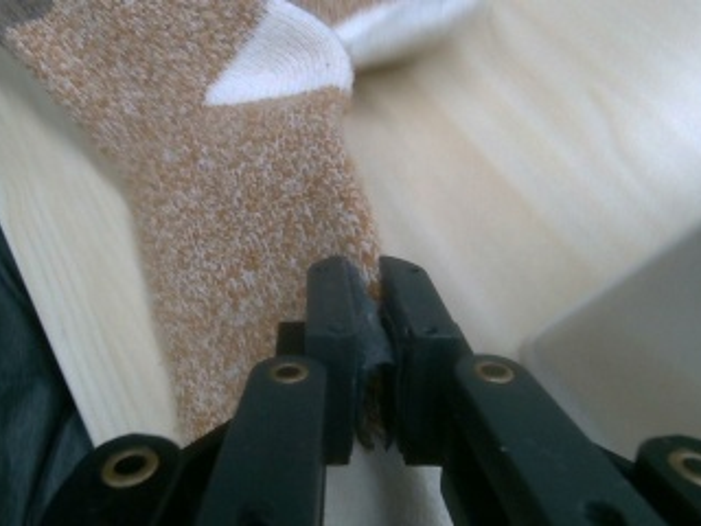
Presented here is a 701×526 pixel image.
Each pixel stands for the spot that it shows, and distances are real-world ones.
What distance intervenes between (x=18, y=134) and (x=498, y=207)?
0.703 feet

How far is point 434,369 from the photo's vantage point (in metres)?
0.082

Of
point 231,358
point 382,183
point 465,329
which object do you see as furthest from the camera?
point 382,183

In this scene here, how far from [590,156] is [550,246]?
5.2cm

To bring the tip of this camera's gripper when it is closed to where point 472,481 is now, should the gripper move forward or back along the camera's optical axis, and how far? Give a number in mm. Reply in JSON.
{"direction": "back", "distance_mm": 44}

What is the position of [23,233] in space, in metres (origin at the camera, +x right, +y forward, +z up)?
(-0.133, 0.184, 0.012)

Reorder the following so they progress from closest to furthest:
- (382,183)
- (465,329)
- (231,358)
(231,358) < (465,329) < (382,183)

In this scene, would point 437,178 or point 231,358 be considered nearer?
point 231,358

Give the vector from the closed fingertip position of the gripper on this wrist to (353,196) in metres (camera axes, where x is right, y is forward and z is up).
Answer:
(0.000, 0.045, 0.028)

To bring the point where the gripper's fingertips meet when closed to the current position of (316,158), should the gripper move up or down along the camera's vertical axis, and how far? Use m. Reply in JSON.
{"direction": "up", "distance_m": 0.043}

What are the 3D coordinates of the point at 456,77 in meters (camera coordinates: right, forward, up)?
(0.051, 0.234, 0.090)

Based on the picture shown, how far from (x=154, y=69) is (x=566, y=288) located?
189 mm

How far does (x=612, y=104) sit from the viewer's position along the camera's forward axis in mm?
234

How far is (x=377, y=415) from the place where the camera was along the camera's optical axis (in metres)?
0.094

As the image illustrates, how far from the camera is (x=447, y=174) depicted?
21.1 centimetres

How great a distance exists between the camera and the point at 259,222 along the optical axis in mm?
167

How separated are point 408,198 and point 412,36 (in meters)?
0.080

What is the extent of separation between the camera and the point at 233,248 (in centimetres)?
16.7

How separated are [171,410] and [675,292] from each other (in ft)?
0.648

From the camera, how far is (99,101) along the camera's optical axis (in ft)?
0.614

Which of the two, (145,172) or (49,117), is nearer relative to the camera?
(145,172)

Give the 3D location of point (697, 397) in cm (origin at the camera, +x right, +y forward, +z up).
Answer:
(12.5, 18.0, -4.9)

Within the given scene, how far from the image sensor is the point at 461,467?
0.073 meters

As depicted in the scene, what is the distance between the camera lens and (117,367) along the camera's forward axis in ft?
0.547

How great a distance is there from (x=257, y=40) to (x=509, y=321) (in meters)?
0.149

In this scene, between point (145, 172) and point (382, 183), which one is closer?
point (145, 172)

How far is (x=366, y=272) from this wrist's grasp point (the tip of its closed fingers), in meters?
0.020
